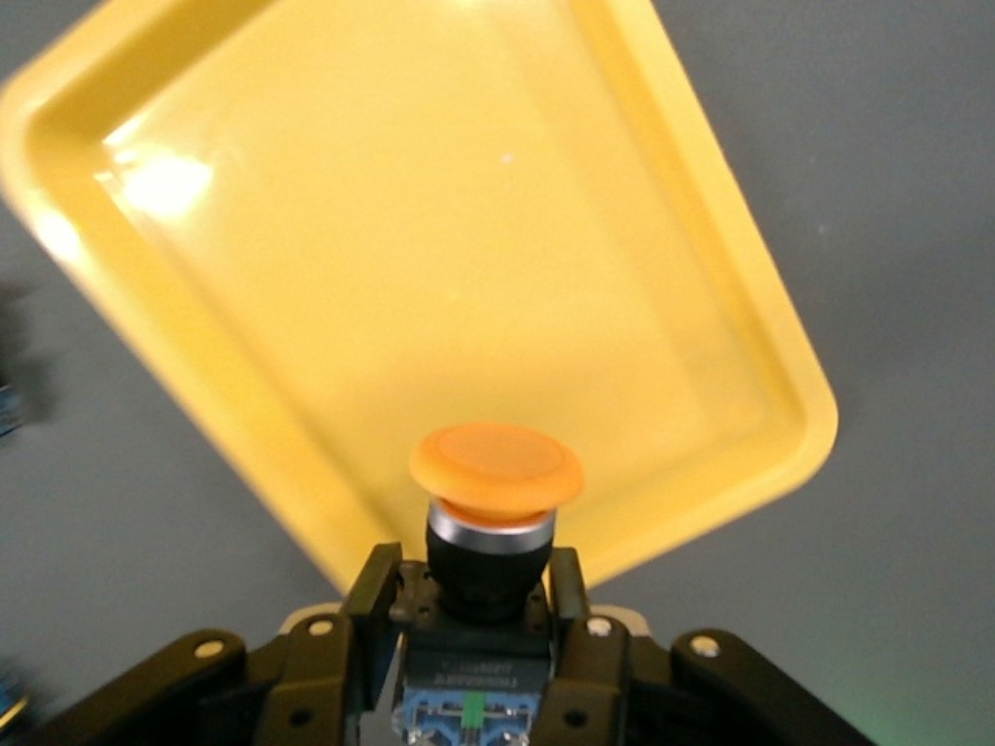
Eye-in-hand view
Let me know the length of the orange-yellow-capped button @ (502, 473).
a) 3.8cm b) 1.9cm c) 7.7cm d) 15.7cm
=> a
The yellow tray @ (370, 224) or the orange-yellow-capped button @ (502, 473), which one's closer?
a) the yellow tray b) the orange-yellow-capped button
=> b
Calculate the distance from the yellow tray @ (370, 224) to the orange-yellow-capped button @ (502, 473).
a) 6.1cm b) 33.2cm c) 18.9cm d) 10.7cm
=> c
